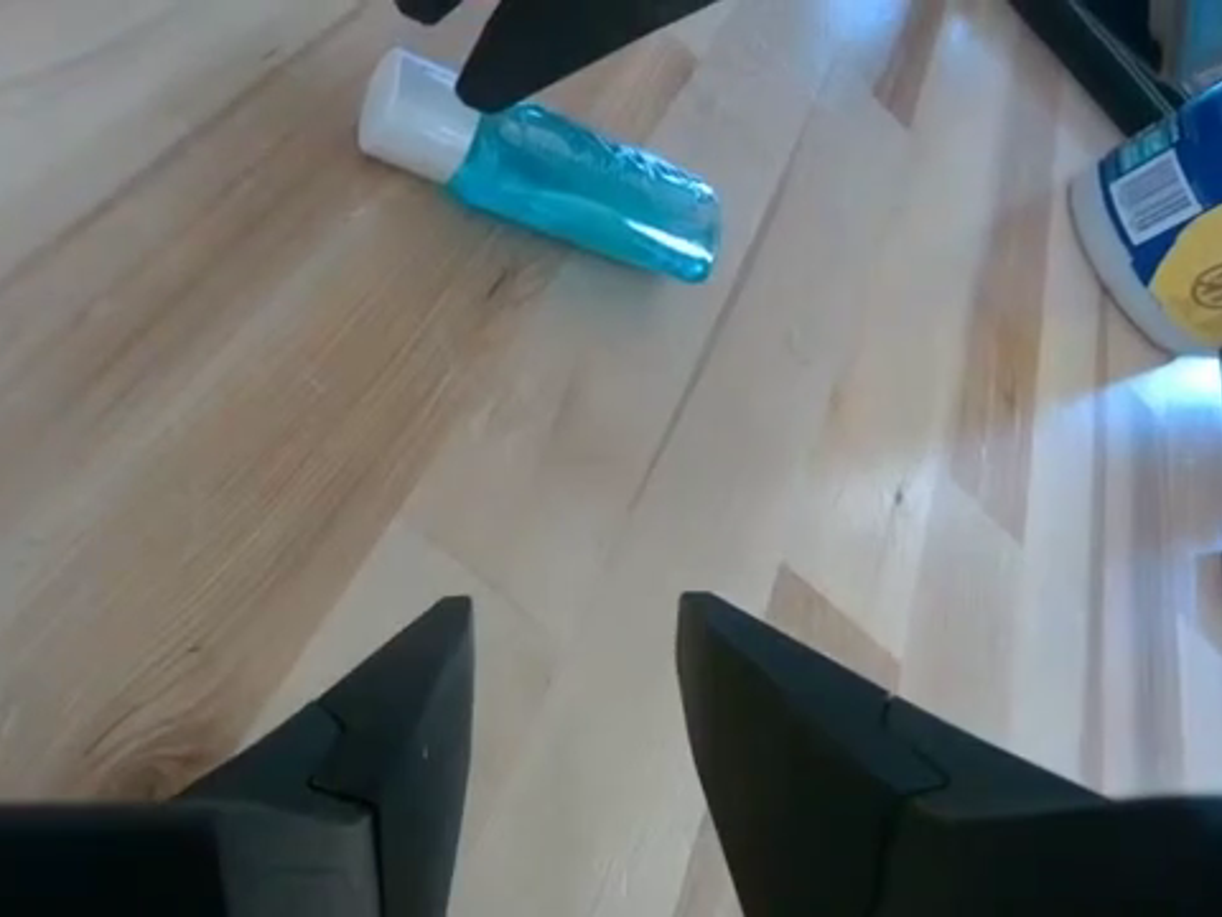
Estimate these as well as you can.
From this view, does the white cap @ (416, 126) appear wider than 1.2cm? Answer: Yes
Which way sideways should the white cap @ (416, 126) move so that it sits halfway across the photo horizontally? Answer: Right
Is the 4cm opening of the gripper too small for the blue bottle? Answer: No
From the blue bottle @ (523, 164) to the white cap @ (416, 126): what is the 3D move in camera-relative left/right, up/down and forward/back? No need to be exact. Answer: Left: 2cm, then up: 1cm, then back: 1cm
